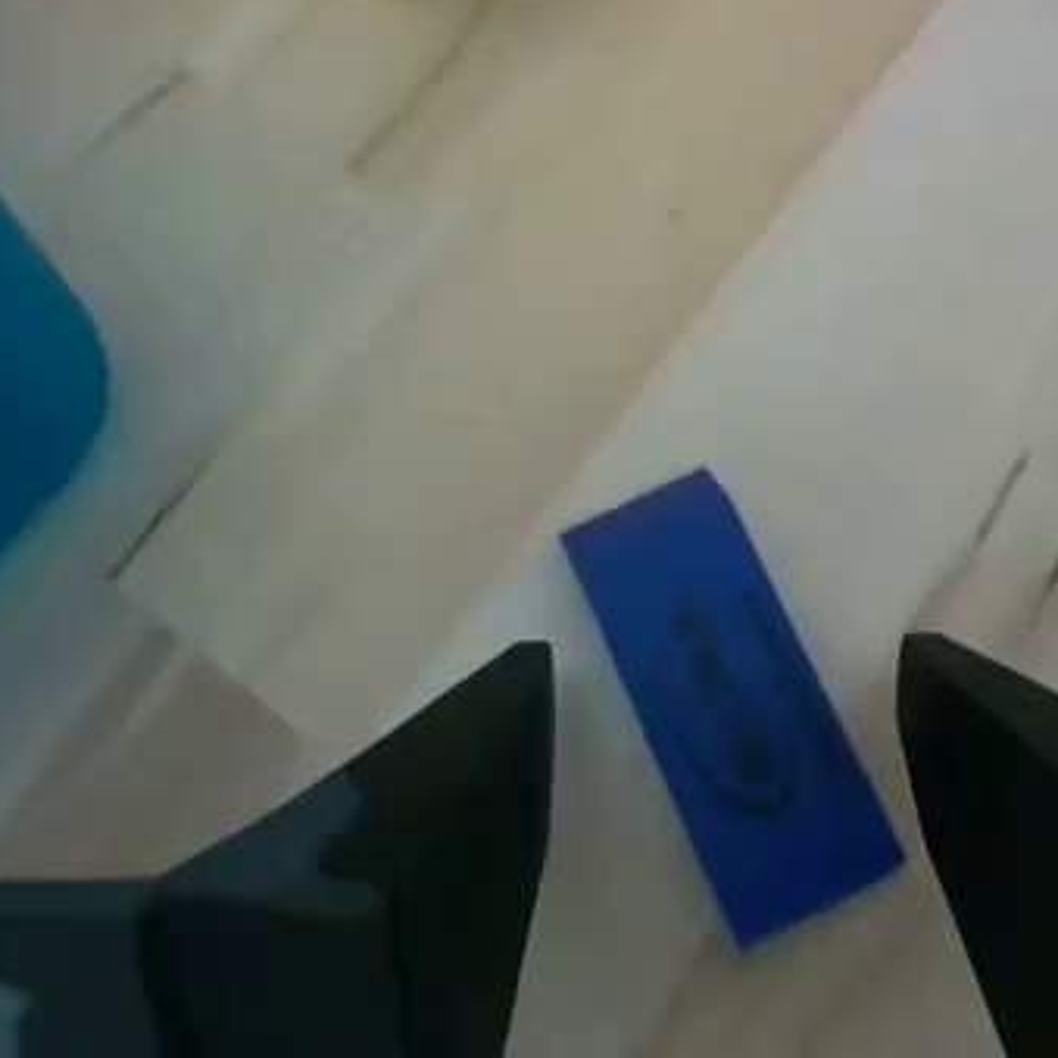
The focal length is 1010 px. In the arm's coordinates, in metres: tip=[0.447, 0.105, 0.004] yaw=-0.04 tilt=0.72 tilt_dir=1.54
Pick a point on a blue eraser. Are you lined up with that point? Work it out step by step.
Blue eraser: at (734, 710)
Where the gripper would land if lowered straight down: (719, 688)
Gap right in the image ≈ 0.002 m
Gap up in the image ≈ -0.003 m
Image right, in the arm's axes = (cos(yaw), sin(yaw)) = (cos(-0.04), sin(-0.04)) = (0.999, -0.040)
Image up, in the arm's axes = (-sin(yaw), cos(yaw)) = (0.040, 0.999)
Move = gap right × image right + gap up × image up = 0.002 × (0.999, -0.040) + (-0.003) × (0.040, 0.999) = (0.002, -0.003) m
Goal = tip + move = (0.447, 0.105) + (0.002, -0.003) = (0.449, 0.102) m
Distance to move = √(0.002² + (-0.003)²) = 0.004 m
Lined up (within 0.02 m)? 0.004 < 0.02, so yes
